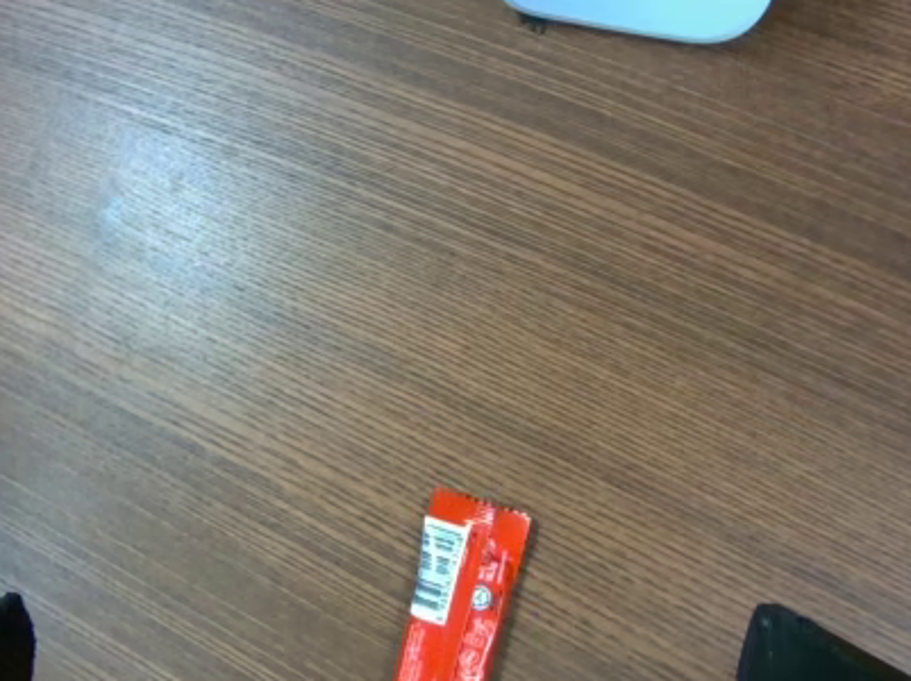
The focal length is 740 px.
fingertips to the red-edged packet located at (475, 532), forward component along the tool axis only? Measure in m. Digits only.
0.130
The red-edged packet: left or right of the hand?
right
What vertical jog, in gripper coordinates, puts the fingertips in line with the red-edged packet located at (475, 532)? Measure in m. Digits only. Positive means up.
-0.081
